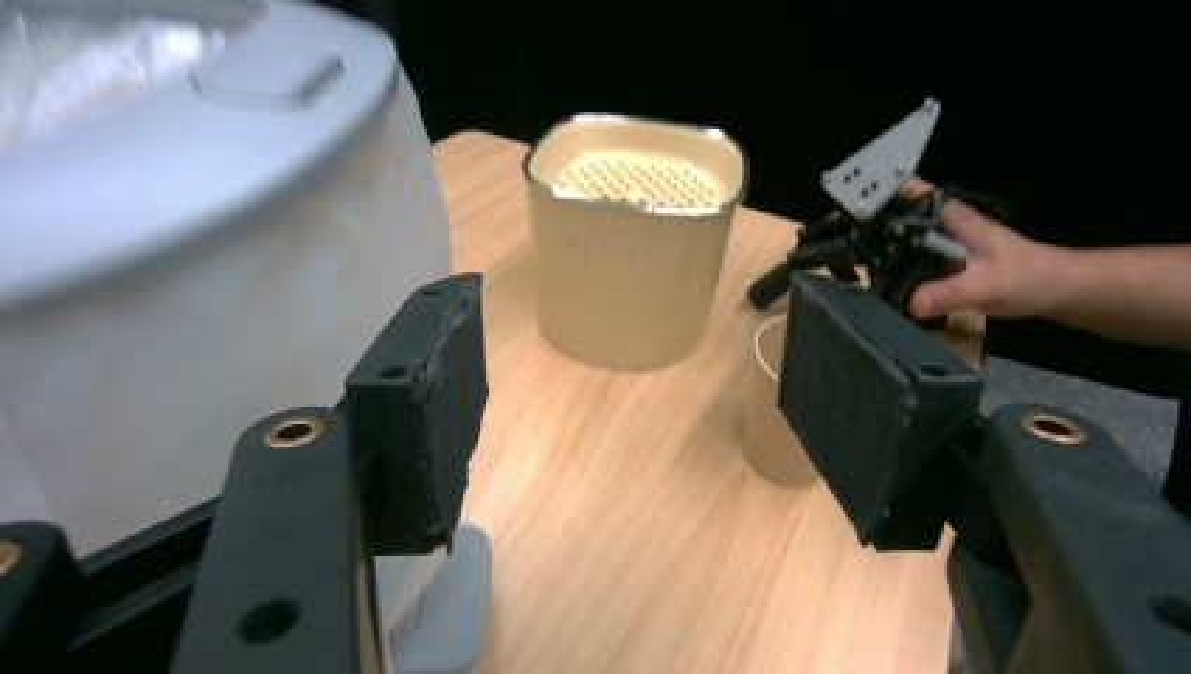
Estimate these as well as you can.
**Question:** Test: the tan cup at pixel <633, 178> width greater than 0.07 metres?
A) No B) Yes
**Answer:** B) Yes

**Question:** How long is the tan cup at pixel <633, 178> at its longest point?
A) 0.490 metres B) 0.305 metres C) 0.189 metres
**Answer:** C) 0.189 metres

